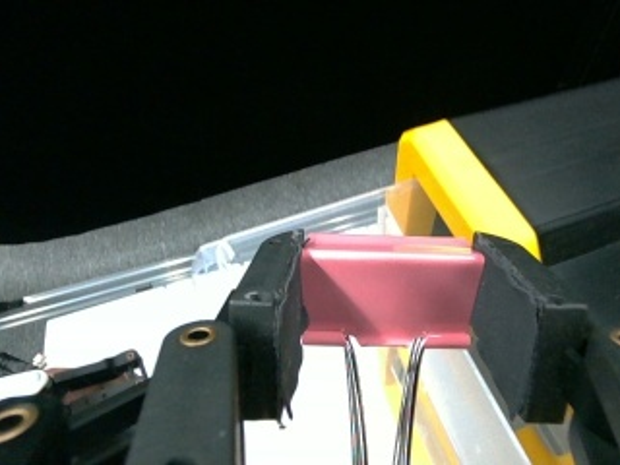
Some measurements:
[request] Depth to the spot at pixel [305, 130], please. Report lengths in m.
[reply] roughly 1.177 metres
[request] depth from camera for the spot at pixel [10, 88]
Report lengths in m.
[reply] roughly 0.894 metres
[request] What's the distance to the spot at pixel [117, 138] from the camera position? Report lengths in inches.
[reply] roughly 41.4 inches
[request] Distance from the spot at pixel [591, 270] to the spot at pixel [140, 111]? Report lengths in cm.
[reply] roughly 104.7 centimetres
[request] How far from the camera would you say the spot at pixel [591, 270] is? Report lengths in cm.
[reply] roughly 12.1 centimetres
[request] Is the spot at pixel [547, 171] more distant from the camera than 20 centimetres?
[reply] no
